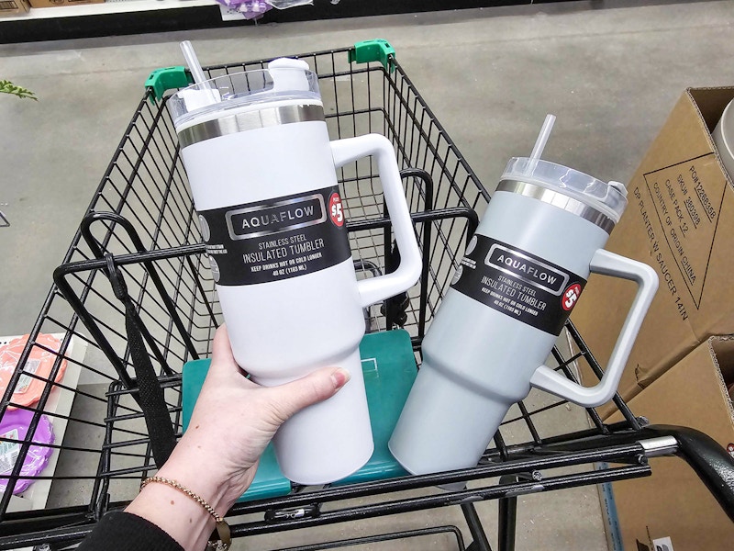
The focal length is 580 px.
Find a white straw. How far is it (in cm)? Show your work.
Pixel: (541, 141)
Edge pixels: (528, 172), (551, 115)
Size in pixels = √((551 - 528)² + (172 - 115)²) = 61 px
Physical size ≈ 4.3 cm
Distance from the camera = focal length · physical size / size in pixels = 580 · 4.3 / 61 = 40.9 cm
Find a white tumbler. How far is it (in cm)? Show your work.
Pixel: (289, 246)
Edge pixels: (249, 73), (340, 477)
Size in pixels = √((340 - 249)² + (477 - 73)²) = 414 px
Physical size ≈ 25.8 cm
Distance from the camera = focal length · physical size / size in pixels = 580 · 25.8 / 414 = 36.1 cm
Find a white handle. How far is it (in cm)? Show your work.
Pixel: (395, 211)
Edge pixels: (368, 134), (401, 292)
Size in pixels = √((401 - 368)² + (292 - 134)²) = 161 px
Physical size ≈ 11.4 cm
Distance from the camera = focal length · physical size / size in pixels = 580 · 11.4 / 161 = 41.1 cm
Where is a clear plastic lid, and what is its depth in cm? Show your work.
Pixel: (245, 91)
Edge pixels: (168, 107), (315, 74)
Size in pixels = √((315 - 168)² + (107 - 74)²) = 151 px
Physical size ≈ 9.5 cm
Distance from the camera = focal length · physical size / size in pixels = 580 · 9.5 / 151 = 36.5 cm
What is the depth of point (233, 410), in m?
0.383
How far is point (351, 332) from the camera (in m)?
0.385
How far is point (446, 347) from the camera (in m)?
0.397
